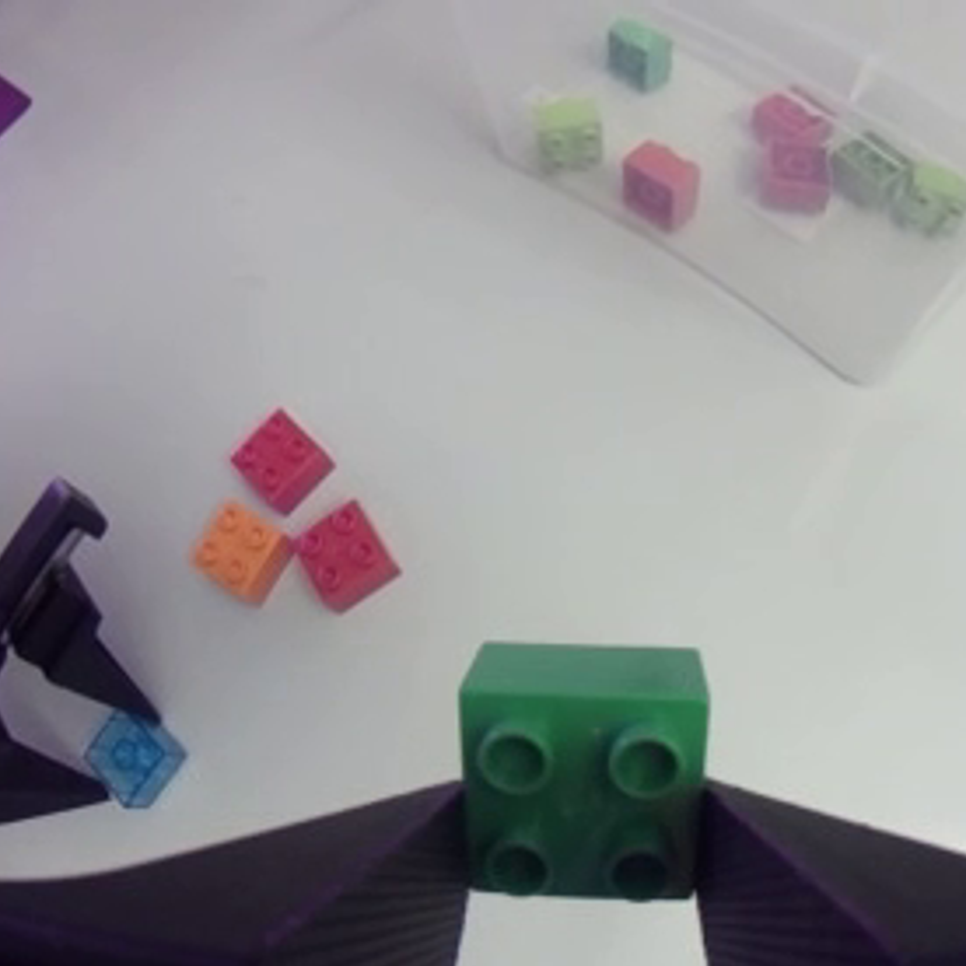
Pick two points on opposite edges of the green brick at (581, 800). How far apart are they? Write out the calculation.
True span ~ 3.3 cm
Edges: (579, 896), (586, 644)
Span in pixels = sqrt((586 - 579)**2 + (896 - 644)**2) = 252 px
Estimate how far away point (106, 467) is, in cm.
33.4
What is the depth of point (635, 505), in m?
0.322
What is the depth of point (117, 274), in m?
0.363
